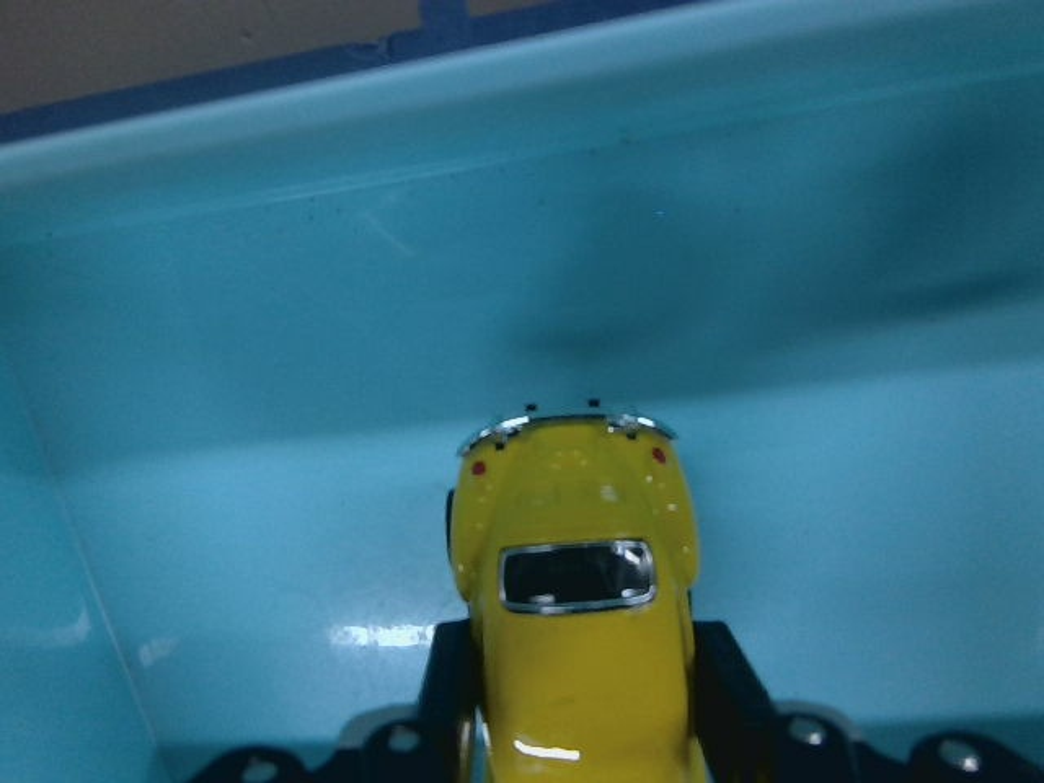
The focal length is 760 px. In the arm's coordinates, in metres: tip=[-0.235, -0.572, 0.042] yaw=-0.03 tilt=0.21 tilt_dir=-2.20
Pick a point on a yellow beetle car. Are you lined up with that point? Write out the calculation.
Yellow beetle car: at (571, 517)
Going straight down, the gripper lands at: (581, 664)
Gap right in the image: about 0.000 m
Gap up in the image: about 0.040 m
Image right, in the arm's axes = (cos(yaw), sin(yaw)) = (cos(-0.03), sin(-0.03)) = (1.000, -0.030)
Image up, in the arm's axes = (-sin(yaw), cos(yaw)) = (0.030, 1.000)
Move = gap right * image right + gap up * image up = 0.000 * (1.000, -0.030) + 0.040 * (0.030, 1.000) = (0.001, 0.040) m
Target = tip + move = (-0.235, -0.572) + (0.001, 0.040) = (-0.234, -0.532) m
Distance to move = sqrt(0.001^2 + 0.040^2) = 0.040 m
Lined up (within 0.02 m)? 0.040 >= 0.02, so no
